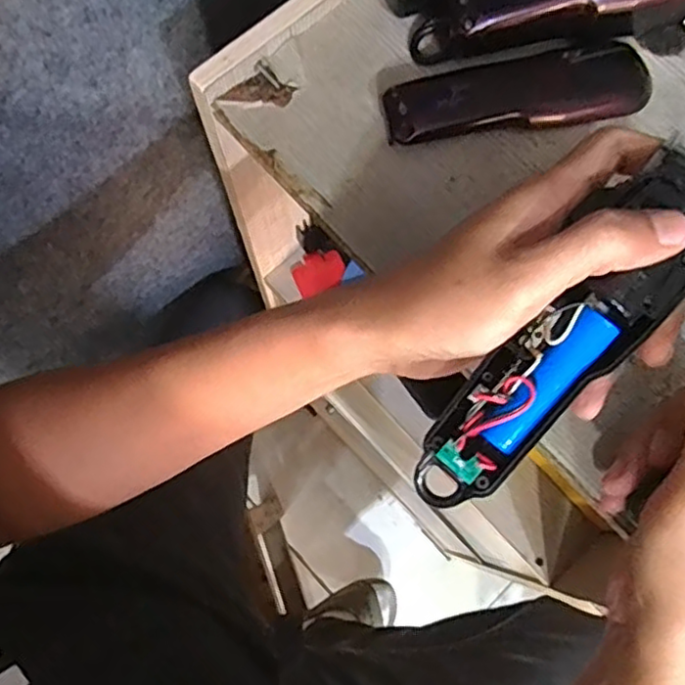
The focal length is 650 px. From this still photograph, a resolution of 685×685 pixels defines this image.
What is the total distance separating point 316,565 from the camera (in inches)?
45.46

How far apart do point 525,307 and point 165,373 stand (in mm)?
174

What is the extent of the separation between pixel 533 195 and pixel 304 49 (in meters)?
0.180

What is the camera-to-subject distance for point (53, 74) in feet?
1.345

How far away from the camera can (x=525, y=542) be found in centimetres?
56.0

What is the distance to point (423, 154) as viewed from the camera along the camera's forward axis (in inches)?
13.85

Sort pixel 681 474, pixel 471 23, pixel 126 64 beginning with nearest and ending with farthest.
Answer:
pixel 681 474 < pixel 471 23 < pixel 126 64

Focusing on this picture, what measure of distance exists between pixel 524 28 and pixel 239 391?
0.792 ft

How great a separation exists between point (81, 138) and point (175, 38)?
98mm

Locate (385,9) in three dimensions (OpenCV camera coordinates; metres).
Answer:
(0.024, -0.191, 0.374)

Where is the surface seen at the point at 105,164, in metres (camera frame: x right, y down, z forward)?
(-0.186, -0.139, 0.510)

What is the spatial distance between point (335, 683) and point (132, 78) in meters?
0.520

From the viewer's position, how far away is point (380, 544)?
1.151 m

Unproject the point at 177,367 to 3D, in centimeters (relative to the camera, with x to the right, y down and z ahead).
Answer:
(-8.0, 1.2, 31.7)

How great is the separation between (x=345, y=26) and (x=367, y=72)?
32 mm

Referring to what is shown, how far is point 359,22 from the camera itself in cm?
37.3

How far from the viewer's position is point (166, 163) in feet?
1.852

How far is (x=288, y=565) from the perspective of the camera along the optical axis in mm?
1043

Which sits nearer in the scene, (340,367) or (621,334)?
(621,334)

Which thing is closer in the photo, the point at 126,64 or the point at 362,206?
the point at 362,206

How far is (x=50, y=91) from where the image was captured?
1.373 feet

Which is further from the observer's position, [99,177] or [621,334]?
[99,177]

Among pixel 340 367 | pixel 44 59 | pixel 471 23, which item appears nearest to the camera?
pixel 340 367
